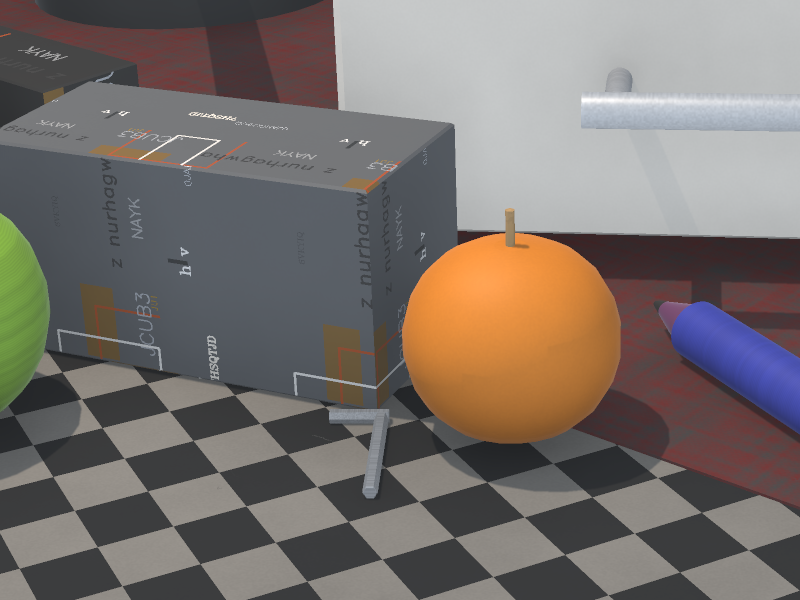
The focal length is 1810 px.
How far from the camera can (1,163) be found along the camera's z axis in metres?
0.540

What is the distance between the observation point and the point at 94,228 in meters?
0.534

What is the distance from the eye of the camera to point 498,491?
476mm

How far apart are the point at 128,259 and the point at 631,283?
167 mm

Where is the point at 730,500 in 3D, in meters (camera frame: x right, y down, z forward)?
(0.085, 0.052, 0.468)

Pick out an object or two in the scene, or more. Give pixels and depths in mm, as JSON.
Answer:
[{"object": "box", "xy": [231, 234], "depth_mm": 514}]

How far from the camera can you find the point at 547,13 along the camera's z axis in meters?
0.560

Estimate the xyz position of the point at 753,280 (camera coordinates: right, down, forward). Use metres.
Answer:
(0.115, -0.006, 0.590)

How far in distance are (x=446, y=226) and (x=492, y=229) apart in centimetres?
5.2

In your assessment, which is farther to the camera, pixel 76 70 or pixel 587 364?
pixel 76 70

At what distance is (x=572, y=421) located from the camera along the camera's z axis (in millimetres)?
483

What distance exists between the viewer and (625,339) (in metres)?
0.554

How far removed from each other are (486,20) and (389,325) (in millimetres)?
110

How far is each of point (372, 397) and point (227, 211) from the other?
67 millimetres

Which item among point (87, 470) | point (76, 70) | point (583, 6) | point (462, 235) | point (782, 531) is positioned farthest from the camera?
point (76, 70)

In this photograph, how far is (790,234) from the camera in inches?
22.77

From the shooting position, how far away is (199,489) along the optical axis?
0.483 meters

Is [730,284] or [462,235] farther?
[462,235]
